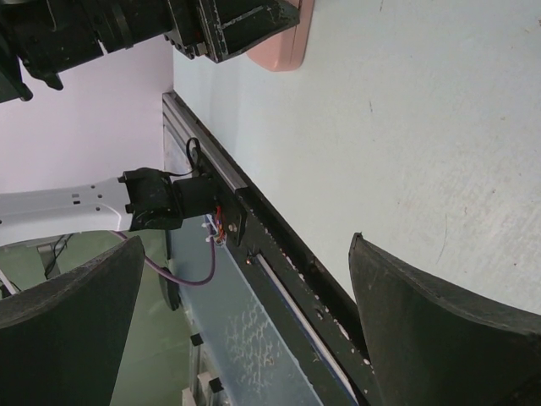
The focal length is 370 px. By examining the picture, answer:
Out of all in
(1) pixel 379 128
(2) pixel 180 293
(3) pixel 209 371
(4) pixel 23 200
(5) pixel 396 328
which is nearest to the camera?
(5) pixel 396 328

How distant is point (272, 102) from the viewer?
40.2 centimetres

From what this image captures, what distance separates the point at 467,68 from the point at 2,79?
0.964 ft

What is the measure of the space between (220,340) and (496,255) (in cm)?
64.4

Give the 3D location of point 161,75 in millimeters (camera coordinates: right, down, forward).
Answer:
(-229, -267, 750)

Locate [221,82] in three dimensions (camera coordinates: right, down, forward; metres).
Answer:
(-0.070, -0.169, 0.507)

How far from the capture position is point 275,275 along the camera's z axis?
0.472 metres

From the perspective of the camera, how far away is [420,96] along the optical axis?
0.243 meters

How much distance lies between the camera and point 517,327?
0.215ft

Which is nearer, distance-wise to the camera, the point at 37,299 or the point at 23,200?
the point at 37,299

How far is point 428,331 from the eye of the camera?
86mm

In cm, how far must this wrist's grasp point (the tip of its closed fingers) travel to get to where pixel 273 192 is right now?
29.3

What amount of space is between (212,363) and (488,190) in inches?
31.29

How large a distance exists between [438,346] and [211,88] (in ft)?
1.688

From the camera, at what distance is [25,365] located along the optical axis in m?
0.067

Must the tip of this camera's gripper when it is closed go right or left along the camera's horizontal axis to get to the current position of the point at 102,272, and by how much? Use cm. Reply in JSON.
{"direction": "left", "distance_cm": 3.9}

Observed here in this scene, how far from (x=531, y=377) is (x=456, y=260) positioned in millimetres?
205

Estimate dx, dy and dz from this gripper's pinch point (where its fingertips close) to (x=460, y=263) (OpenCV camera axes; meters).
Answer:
(0.133, 0.022, 0.093)

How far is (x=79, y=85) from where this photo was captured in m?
0.679

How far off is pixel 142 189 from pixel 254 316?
0.843 ft

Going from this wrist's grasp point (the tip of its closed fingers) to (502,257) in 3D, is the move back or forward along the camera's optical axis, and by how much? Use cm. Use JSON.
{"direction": "forward", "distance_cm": 6.9}

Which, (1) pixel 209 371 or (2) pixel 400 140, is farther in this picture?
(1) pixel 209 371

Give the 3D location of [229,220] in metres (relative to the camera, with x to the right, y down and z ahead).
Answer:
(-0.064, 0.026, 0.555)

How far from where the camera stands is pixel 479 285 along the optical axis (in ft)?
0.767

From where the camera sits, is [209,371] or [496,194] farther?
[209,371]

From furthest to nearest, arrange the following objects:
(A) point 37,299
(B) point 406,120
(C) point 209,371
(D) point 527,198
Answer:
1. (C) point 209,371
2. (B) point 406,120
3. (D) point 527,198
4. (A) point 37,299

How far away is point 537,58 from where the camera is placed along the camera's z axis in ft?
0.603
